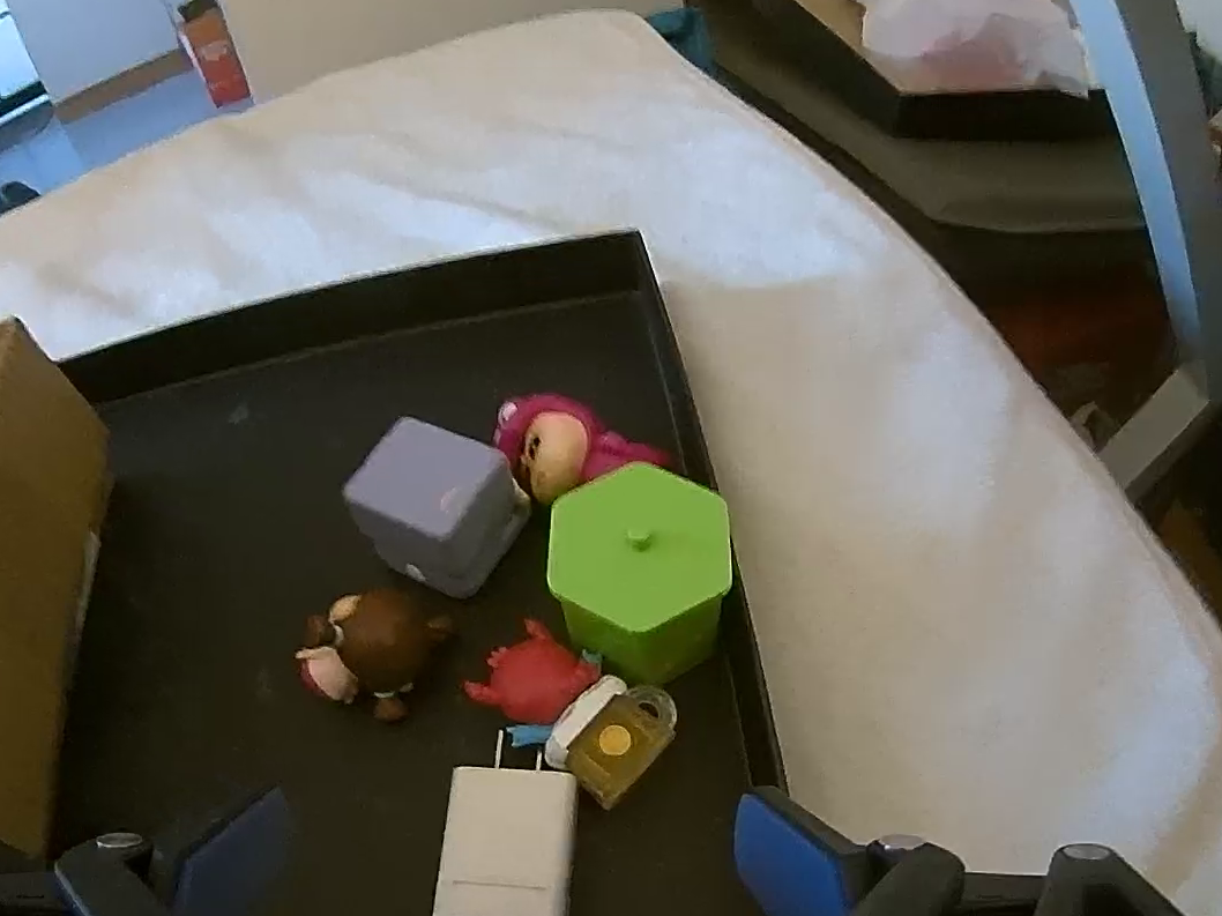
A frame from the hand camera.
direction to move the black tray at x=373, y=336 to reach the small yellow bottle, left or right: right
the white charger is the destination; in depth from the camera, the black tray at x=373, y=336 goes closer
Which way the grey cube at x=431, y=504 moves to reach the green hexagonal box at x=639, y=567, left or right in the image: right.
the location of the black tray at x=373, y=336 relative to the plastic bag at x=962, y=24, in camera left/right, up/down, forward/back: 337 millimeters left, 240 millimeters down and 38 millimeters back
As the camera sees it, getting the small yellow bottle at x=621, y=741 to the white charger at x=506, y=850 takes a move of 30 millimeters left, 27 millimeters down and 9 millimeters back.
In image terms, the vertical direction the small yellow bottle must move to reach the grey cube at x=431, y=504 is up.
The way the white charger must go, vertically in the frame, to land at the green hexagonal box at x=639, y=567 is up.
